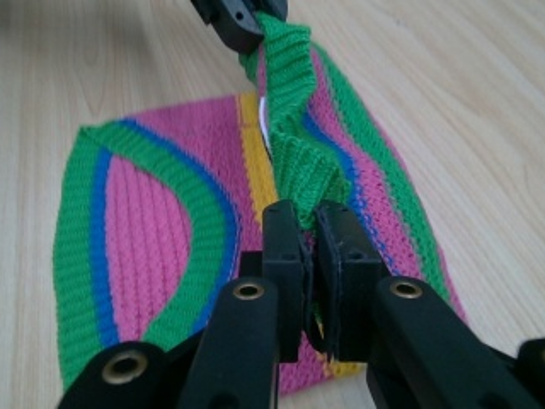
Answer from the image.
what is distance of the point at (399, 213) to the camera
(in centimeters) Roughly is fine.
18 centimeters
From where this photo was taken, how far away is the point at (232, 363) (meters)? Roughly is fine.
0.05 meters
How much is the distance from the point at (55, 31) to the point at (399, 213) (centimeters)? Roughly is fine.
27 centimeters
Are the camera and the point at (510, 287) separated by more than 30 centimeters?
no
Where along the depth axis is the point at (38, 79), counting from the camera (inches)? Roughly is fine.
9 inches
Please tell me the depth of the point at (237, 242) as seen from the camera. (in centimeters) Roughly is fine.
18 centimeters
